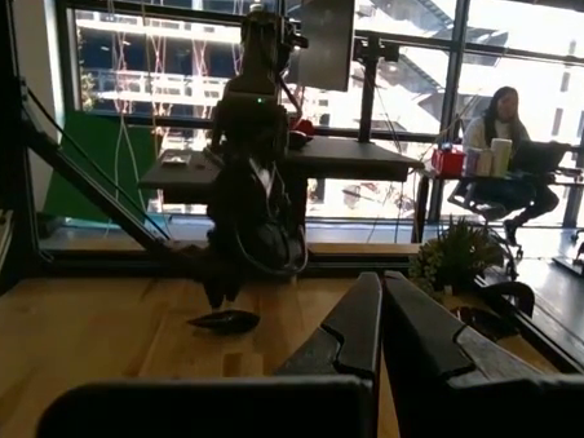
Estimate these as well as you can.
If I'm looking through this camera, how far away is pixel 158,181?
1.12 m, roughly.

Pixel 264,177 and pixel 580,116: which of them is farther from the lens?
Pixel 580,116 is the farther one.

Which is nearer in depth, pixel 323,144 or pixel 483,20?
Pixel 323,144 is closer.

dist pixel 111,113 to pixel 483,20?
The distance is about 3.08 m.

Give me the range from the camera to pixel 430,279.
Pixel 430,279 sits about 0.67 m away.

